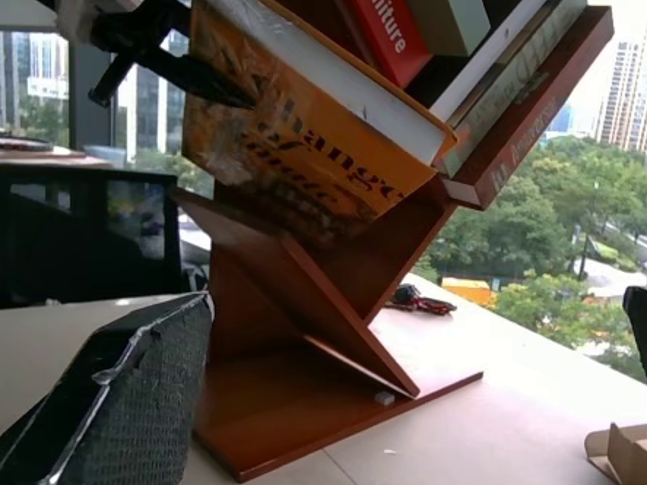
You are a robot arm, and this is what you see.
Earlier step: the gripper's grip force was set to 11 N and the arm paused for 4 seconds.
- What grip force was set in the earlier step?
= The grip force was set to 11 N.
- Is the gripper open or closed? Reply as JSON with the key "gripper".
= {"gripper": "open"}
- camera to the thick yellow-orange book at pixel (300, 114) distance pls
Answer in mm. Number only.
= 363
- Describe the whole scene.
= A reddish-brown wooden book rack with slanted shelves stands on a pale surface, holding several books, including a thick orange one. Behind it are a dark screen and windows looking out on green trees and tall buildings. Dark gripper parts show at the edges of the view.
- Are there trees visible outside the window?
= Yes, there are.
